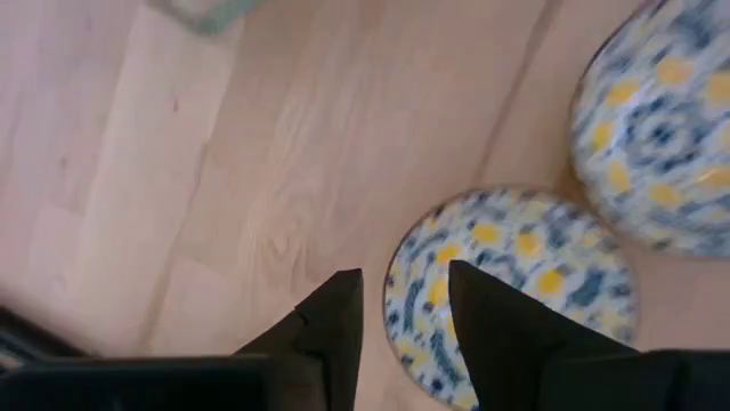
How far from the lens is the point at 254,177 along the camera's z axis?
280 mm

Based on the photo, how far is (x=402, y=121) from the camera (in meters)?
0.254

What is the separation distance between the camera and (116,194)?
30.5 centimetres

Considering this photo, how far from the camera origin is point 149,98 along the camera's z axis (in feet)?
0.953

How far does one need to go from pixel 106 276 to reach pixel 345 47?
277mm

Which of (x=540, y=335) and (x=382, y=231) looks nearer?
(x=540, y=335)

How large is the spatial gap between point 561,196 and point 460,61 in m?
0.111

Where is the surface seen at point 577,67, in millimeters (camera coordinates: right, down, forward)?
(131, -88, 229)

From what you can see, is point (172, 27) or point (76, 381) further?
point (172, 27)

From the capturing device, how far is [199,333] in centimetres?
30.3

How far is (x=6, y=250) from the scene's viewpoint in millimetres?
333

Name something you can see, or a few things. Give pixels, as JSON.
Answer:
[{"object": "floral bowl", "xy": [514, 284]}]

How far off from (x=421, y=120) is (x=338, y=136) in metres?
0.060

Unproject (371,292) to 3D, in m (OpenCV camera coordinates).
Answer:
(0.002, 0.061, 0.271)

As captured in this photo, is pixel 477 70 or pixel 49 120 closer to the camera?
pixel 477 70

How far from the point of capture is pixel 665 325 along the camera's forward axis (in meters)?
0.235

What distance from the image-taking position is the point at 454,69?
24.4 centimetres

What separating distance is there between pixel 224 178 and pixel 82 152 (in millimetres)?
133
